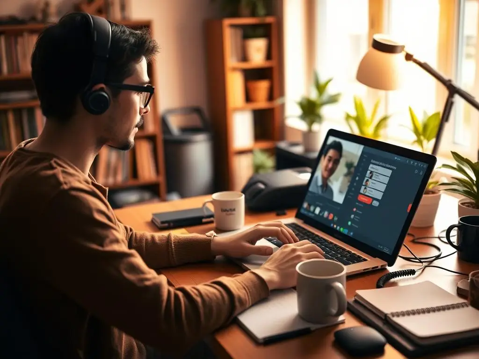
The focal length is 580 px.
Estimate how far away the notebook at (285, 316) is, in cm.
108.6
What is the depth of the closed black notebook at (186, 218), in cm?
172.6
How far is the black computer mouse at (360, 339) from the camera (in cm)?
98.0
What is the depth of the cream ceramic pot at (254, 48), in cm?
360.5
